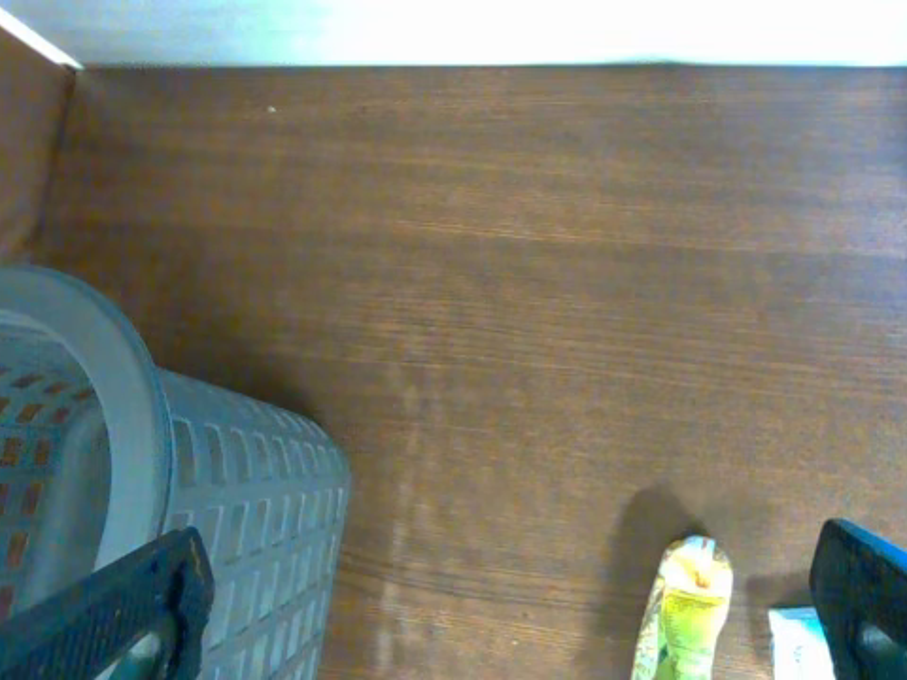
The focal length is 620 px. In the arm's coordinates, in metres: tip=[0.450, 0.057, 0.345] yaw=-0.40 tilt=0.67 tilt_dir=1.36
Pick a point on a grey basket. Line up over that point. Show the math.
Grey basket: pixel (135, 471)
Going straight down, the gripper lands at: (584, 488)
Gap right in the picture ≈ -0.137 m
Gap up in the picture ≈ 0.011 m
Picture right, in the arm's axes = (cos(yaw), sin(yaw)) = (cos(-0.40), sin(-0.40)) = (0.921, -0.389)
Picture up, in the arm's axes = (-sin(yaw), cos(yaw)) = (0.389, 0.921)
Move = gap right × picture right + gap up × picture up = -0.137 × (0.921, -0.389) + 0.011 × (0.389, 0.921) = (-0.122, 0.063) m
Goal = tip + move = (0.450, 0.057) + (-0.122, 0.063) = (0.328, 0.120) m
Length of the move = √((-0.122)² + 0.063²) = 0.137 m
Lined up before moving (within 0.02 m)? 0.137 ≥ 0.02, so no
